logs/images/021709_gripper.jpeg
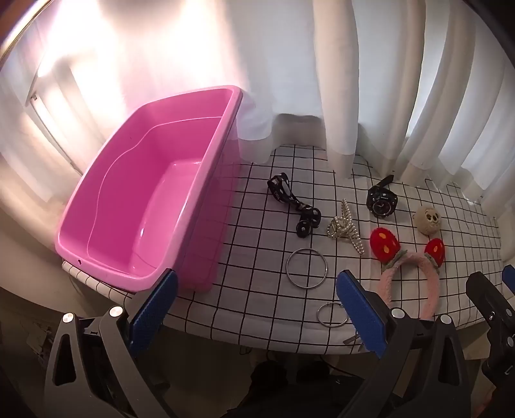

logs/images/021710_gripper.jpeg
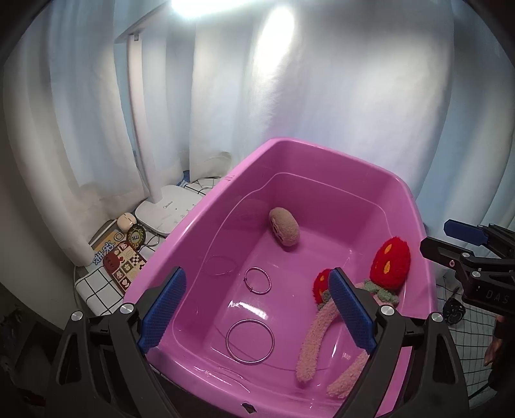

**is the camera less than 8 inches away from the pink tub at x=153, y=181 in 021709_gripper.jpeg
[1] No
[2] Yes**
[1] No

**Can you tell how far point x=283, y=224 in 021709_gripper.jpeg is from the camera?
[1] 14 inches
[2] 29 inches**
[1] 14 inches

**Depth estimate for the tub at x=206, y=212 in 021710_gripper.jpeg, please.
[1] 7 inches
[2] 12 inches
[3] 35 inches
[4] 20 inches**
[1] 7 inches

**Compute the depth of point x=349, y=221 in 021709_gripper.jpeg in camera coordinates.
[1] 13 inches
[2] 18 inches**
[1] 13 inches

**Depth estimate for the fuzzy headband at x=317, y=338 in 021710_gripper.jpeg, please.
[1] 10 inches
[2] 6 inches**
[1] 10 inches

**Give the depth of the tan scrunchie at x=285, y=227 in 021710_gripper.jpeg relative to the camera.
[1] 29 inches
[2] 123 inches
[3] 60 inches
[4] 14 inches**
[4] 14 inches

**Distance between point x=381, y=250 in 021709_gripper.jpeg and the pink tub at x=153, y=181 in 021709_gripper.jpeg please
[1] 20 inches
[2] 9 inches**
[1] 20 inches

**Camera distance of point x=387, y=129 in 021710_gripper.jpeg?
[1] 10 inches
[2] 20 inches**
[1] 10 inches

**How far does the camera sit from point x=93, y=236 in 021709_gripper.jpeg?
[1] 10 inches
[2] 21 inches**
[1] 10 inches

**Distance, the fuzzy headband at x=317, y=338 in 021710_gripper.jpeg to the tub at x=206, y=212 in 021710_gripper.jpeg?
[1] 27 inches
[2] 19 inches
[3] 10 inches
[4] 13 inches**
[3] 10 inches

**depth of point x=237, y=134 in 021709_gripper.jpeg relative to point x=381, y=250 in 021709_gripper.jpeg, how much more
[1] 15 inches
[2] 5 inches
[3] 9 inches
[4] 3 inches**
[4] 3 inches

